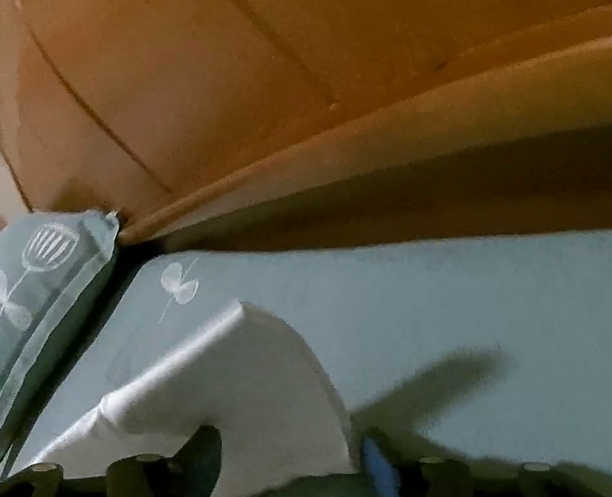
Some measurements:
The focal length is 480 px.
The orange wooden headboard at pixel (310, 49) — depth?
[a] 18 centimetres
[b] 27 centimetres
[a] 18 centimetres
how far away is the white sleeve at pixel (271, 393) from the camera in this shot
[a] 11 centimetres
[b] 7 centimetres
[a] 11 centimetres
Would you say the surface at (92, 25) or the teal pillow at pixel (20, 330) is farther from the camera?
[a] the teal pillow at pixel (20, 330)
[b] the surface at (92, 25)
[a] the teal pillow at pixel (20, 330)
